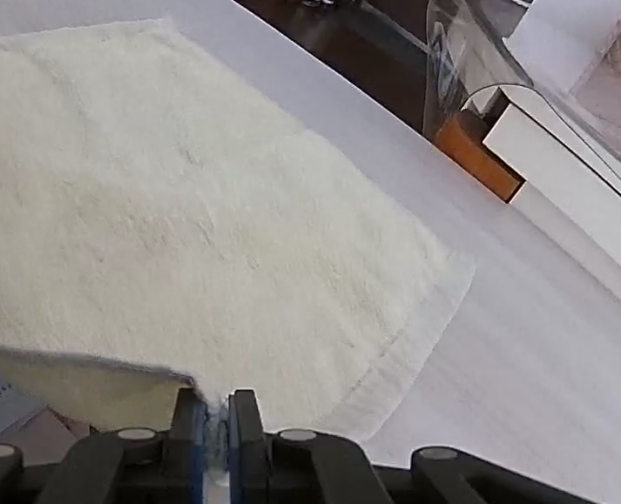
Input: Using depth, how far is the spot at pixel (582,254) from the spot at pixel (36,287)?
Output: 17.1in
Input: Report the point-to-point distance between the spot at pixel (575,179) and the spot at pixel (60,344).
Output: 16.1in
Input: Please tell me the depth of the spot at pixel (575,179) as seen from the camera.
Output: 18.3in
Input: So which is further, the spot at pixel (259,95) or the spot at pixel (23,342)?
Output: the spot at pixel (259,95)
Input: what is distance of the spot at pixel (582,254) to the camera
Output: 19.4in
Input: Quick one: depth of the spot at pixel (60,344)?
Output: 6.9in
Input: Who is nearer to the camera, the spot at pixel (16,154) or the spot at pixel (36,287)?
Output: the spot at pixel (36,287)
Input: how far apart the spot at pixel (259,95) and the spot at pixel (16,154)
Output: 7.7in
